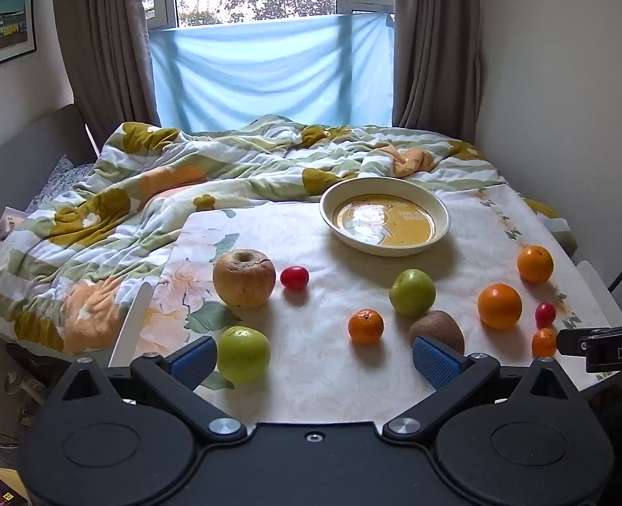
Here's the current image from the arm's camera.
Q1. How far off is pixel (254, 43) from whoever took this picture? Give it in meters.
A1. approximately 1.250 m

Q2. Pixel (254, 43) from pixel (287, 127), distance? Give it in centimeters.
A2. approximately 54.5 cm

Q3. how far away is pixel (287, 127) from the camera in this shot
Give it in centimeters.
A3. approximately 123.5 cm

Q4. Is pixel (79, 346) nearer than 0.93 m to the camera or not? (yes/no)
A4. yes

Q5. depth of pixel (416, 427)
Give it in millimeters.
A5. approximately 58 mm

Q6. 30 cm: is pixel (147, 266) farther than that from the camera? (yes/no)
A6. yes

